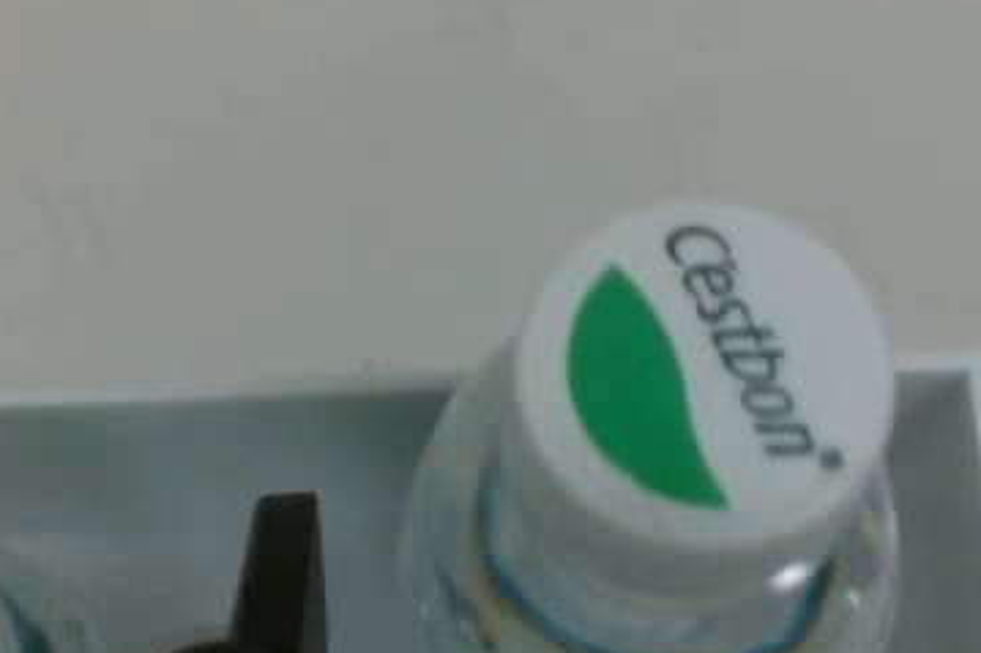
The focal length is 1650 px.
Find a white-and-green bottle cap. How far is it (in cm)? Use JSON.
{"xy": [700, 383], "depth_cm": 13.9}
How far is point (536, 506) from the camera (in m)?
0.146
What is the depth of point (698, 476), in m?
0.137
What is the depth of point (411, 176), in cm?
36.7
